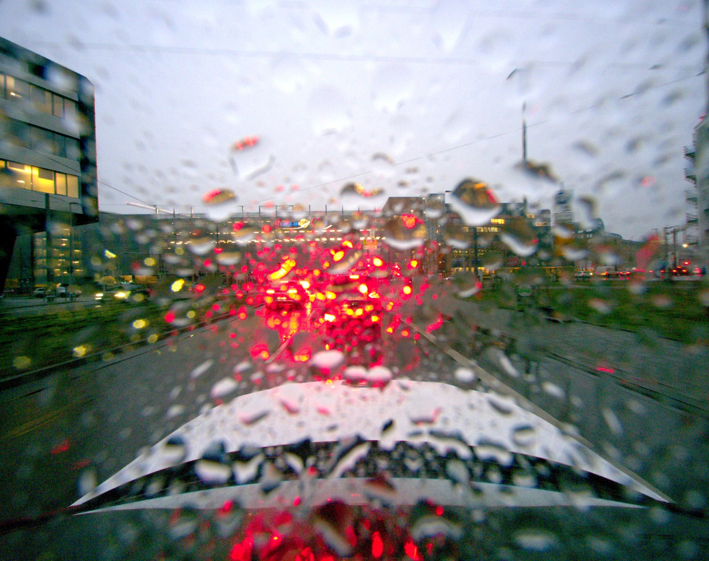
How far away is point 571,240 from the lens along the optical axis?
7.73 m

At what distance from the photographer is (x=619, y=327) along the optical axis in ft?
22.0

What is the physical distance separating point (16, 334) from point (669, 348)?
641 inches

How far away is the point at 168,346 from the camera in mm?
6261

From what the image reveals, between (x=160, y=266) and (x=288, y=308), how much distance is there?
3931 cm

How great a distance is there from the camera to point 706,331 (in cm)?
604

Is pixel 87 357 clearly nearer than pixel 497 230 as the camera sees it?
Yes

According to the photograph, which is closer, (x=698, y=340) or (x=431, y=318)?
(x=698, y=340)

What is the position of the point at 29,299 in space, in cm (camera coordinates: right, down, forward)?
(-3797, 233, 3057)

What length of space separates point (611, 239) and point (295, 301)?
41.7 ft

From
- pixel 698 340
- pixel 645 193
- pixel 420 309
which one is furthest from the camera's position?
pixel 420 309

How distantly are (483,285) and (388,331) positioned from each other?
24873 millimetres

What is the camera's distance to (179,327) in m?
8.25

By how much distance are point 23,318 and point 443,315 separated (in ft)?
61.4

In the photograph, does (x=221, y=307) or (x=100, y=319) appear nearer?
(x=100, y=319)

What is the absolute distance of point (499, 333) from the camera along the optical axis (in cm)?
693

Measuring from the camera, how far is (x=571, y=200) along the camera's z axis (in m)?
7.65

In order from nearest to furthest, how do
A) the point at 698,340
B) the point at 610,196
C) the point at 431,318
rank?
the point at 698,340
the point at 610,196
the point at 431,318

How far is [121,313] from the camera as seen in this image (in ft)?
42.0

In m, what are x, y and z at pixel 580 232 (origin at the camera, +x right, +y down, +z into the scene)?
(6.30, -1.31, 7.55)

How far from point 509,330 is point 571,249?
3190mm

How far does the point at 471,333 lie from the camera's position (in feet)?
24.5

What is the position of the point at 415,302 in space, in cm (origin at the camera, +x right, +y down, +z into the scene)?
(325, 135, 1539)
